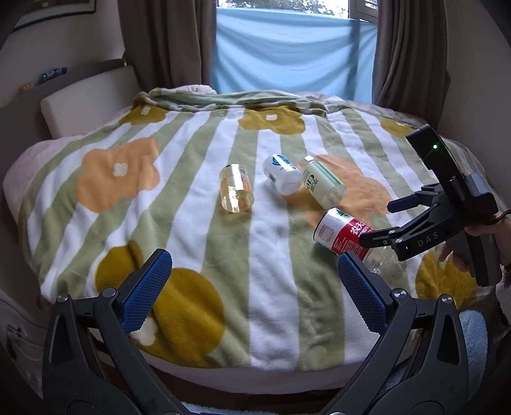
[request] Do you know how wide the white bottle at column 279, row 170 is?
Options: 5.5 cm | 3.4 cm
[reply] 5.5 cm
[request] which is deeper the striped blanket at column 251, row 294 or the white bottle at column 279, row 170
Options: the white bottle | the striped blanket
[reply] the white bottle
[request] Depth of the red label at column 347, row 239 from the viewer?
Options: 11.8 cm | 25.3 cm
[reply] 25.3 cm
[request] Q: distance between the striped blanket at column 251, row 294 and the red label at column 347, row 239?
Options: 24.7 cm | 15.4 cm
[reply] 15.4 cm
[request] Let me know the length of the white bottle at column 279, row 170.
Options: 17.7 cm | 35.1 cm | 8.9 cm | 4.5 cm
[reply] 8.9 cm
